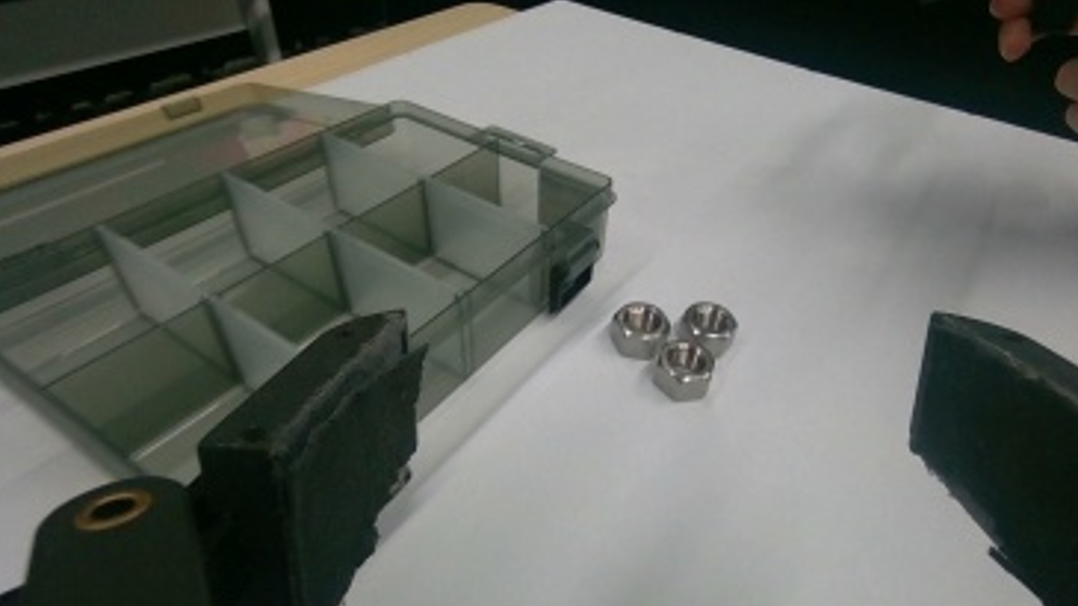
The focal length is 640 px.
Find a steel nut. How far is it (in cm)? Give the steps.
Location: (710, 326)
Edges: (685, 311), (731, 338)
Apparent span = √((731 - 685)² + (338 - 311)²) = 53 px
True span ≈ 2.2 cm
Distance = focal length · true span / apparent span = 640 · 2.2 / 53 = 26.6 cm
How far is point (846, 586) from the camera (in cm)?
19.7
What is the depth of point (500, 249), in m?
0.266
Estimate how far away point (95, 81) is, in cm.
176.2
